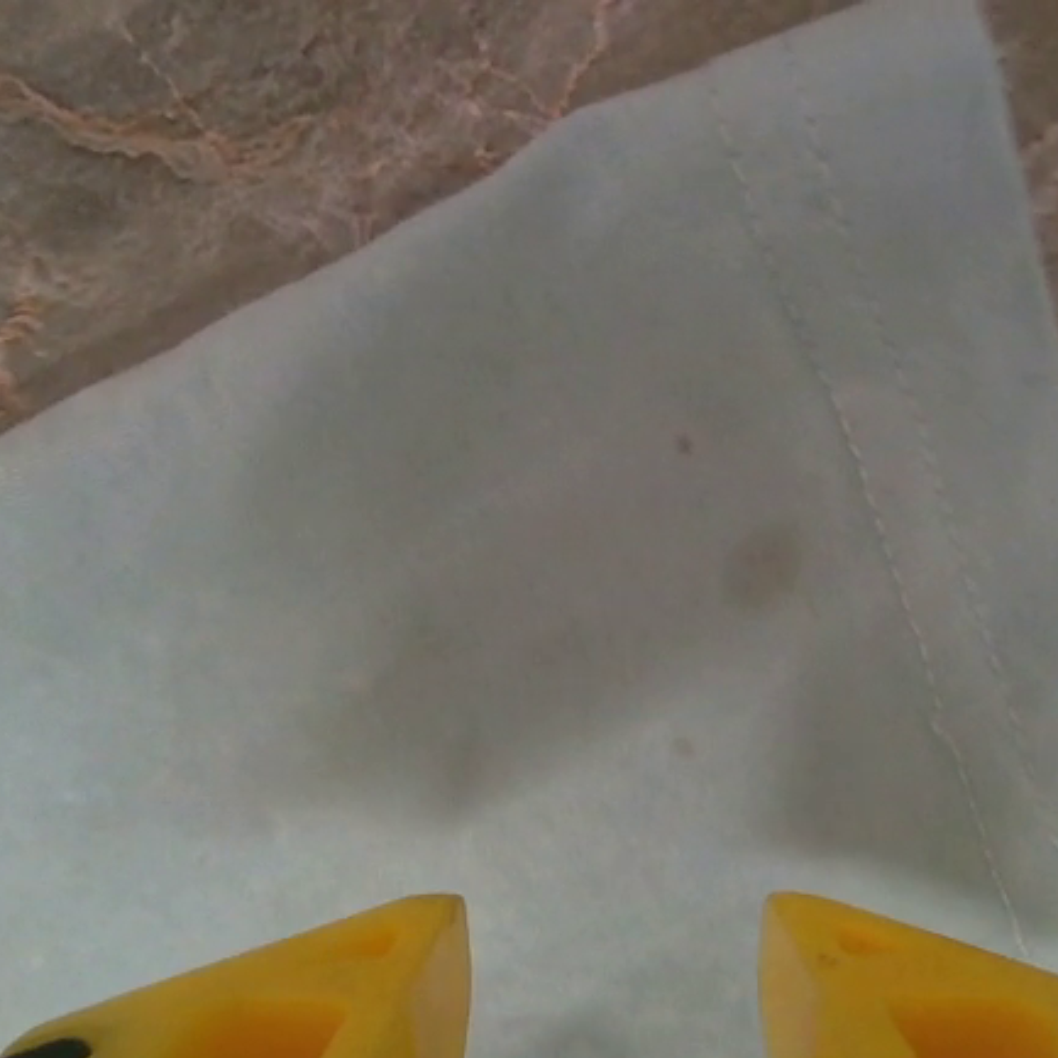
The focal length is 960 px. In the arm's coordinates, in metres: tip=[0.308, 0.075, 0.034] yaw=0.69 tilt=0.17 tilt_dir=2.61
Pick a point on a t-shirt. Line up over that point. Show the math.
T-shirt: pixel (507, 614)
Spot straight below the gripper: (623, 830)
Gap right in the picture ≈ -0.013 m
Gap up in the picture ≈ 0.027 m
Picture right, in the arm's axes = (cos(yaw), sin(yaw)) = (cos(0.69), sin(0.69)) = (0.771, 0.637)
Picture up, in the arm's axes = (-sin(yaw), cos(yaw)) = (-0.637, 0.771)
Move = gap right × picture right + gap up × picture up = -0.013 × (0.771, 0.637) + 0.027 × (-0.637, 0.771) = (-0.027, 0.013) m
Goal = tip + move = (0.308, 0.075) + (-0.027, 0.013) = (0.281, 0.088) m
Length of the move = √((-0.027)² + 0.013²) = 0.030 m
Lined up before the move (within 0.02 m)? 0.030 ≥ 0.02, so no
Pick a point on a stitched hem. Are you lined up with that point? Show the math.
Stitched hem: pixel (895, 541)
Spot straight below the gripper: (623, 830)
Gap right in the picture ≈ 0.029 m
Gap up in the picture ≈ 0.035 m
Picture right, in the arm's axes = (cos(yaw), sin(yaw)) = (cos(0.69), sin(0.69)) = (0.771, 0.637)
Picture up, in the arm's axes = (-sin(yaw), cos(yaw)) = (-0.637, 0.771)
Move = gap right × picture right + gap up × picture up = 0.029 × (0.771, 0.637) + 0.035 × (-0.637, 0.771) = (0.000, 0.045) m
Goal = tip + move = (0.308, 0.075) + (0.000, 0.045) = (0.308, 0.120) m
Length of the move = √(0.000² + 0.045²) = 0.045 m
Lined up (within 0.02 m)? 0.045 ≥ 0.02, so no
